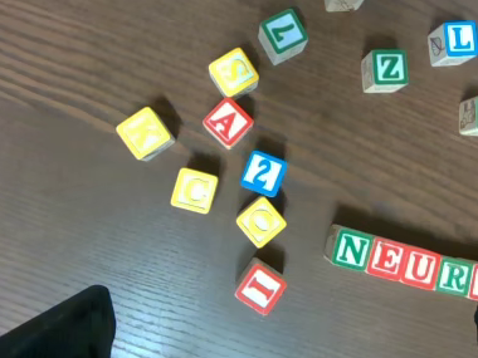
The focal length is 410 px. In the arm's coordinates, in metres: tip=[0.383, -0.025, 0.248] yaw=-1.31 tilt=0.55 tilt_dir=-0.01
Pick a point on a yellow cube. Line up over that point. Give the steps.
Yellow cube: pixel (259, 221)
Where the gripper would land: (243, 229)
Gap right in the image ~ 0.012 m
Gap up in the image ~ 0.006 m
Image right, in the arm's axes = (cos(yaw), sin(yaw)) = (cos(-1.31), sin(-1.31)) = (0.258, -0.966)
Image up, in the arm's axes = (-sin(yaw), cos(yaw)) = (0.966, 0.258)
Move = gap right * image right + gap up * image up = 0.012 * (0.258, -0.966) + 0.006 * (0.966, 0.258) = (0.009, -0.010) m
Target = tip + move = (0.383, -0.025) + (0.009, -0.010) = (0.392, -0.035) m
Distance to move = sqrt(0.009**2 + (-0.010)**2) = 0.013 m
Already lined up (within 0.02 m)? 0.013 < 0.02, so yes
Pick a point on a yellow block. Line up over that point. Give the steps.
Yellow block: pixel (195, 185)
Where the gripper would land: (243, 229)
Gap right in the image ~ -0.038 m
Gap up in the image ~ 0.034 m
Image right, in the arm's axes = (cos(yaw), sin(yaw)) = (cos(-1.31), sin(-1.31)) = (0.258, -0.966)
Image up, in the arm's axes = (-sin(yaw), cos(yaw)) = (0.966, 0.258)
Move = gap right * image right + gap up * image up = -0.038 * (0.258, -0.966) + 0.034 * (0.966, 0.258) = (0.023, 0.045) m
Target = tip + move = (0.383, -0.025) + (0.023, 0.045) = (0.406, 0.020) m
Distance to move = sqrt(0.023**2 + 0.045**2) = 0.051 m
Already lined up (within 0.02 m)? 0.051 >= 0.02, so no
